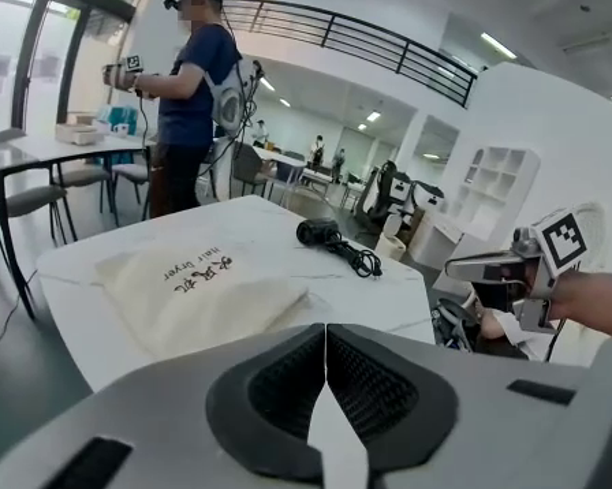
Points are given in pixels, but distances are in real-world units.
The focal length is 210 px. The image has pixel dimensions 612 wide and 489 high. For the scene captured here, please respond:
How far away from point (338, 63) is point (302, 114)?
2210mm

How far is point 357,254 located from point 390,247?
1.565 m

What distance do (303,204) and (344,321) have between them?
134.60 inches

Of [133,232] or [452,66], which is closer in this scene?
[133,232]

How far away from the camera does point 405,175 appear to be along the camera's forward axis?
296.7 cm

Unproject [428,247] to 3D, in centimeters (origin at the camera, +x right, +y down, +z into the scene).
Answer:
(170.0, 7.5, 259.9)

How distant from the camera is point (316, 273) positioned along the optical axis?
19.26 inches

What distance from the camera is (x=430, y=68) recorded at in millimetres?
2745

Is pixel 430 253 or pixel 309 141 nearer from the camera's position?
pixel 430 253

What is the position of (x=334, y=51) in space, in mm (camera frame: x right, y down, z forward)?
(459, -3616, 2881)

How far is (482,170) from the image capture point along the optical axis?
208.1cm

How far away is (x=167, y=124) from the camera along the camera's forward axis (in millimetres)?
747

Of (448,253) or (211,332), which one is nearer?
(211,332)

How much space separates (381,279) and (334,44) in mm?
4500

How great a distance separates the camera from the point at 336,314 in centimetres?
39.0

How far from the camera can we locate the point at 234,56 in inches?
28.27

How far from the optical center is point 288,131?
526.9cm

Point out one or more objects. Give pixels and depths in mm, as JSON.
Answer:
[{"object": "cream cloth bag", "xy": [201, 282], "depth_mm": 305}]
